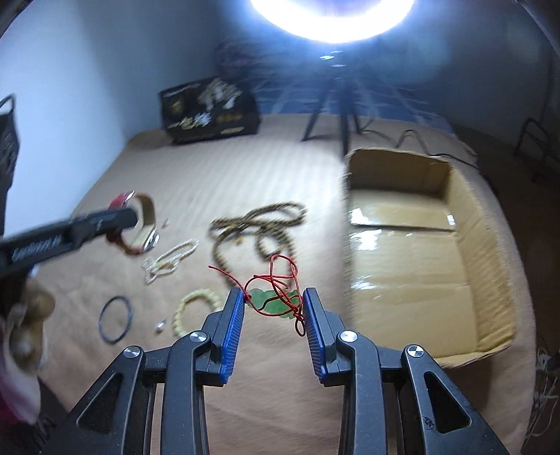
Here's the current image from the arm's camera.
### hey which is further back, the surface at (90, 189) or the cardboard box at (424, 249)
The surface at (90, 189)

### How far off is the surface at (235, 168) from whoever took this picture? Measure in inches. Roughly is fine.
~16 inches

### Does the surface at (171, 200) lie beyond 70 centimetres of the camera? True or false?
False

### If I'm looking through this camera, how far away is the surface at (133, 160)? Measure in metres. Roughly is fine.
~0.51 metres

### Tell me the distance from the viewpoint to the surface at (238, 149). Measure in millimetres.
~443 millimetres

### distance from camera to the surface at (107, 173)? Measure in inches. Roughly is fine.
~20 inches

